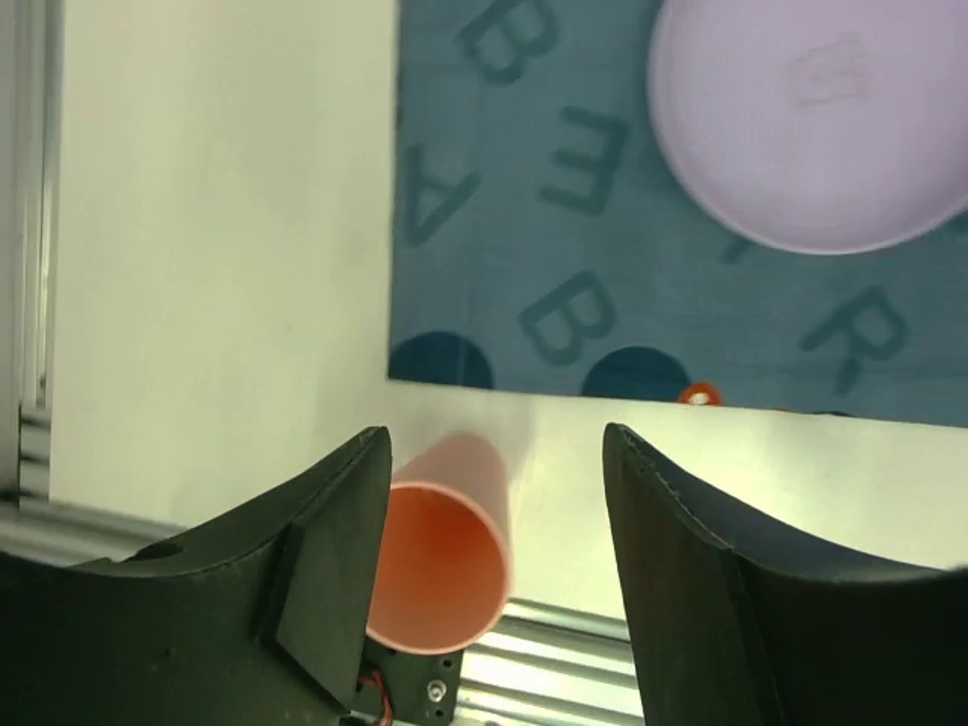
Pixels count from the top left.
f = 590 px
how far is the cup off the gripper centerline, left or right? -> About 3.1 cm left, I think.
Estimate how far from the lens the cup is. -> The camera is 33.5 cm from the cup.
